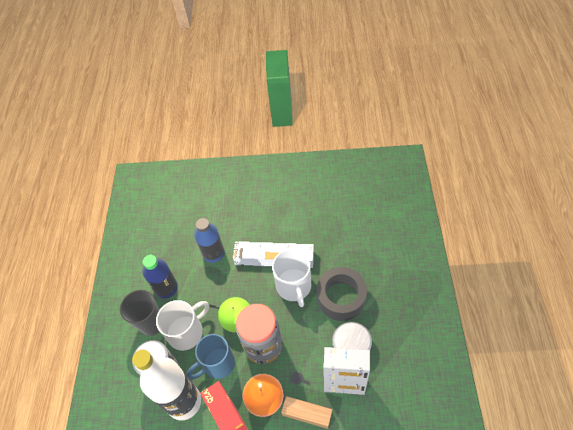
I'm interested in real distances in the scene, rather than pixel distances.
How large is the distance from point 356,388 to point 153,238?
0.634m

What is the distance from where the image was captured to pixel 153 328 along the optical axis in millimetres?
1169

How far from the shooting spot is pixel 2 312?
6.471 ft

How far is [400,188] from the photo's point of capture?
4.507 feet

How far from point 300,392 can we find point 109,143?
1699 mm

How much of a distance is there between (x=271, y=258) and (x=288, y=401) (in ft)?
1.084

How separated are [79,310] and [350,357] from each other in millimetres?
1340

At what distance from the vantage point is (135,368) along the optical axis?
1050 mm

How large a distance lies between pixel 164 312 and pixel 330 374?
1.313 ft

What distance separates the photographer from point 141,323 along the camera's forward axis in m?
1.111

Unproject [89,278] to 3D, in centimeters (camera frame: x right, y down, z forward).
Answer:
(-76.8, 24.7, 202.6)

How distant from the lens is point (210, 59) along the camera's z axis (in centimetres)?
267.0

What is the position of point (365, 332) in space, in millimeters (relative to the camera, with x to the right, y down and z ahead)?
(172, 256, 1133)

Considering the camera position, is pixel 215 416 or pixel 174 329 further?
pixel 174 329

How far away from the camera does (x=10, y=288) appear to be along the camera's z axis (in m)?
2.026

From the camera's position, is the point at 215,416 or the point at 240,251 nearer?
the point at 215,416

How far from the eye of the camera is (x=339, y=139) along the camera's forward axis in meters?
2.321

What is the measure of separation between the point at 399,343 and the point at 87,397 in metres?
0.693

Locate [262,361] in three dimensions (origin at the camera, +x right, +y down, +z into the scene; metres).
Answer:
(-0.052, 0.317, 1.125)

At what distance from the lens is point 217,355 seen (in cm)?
116.0
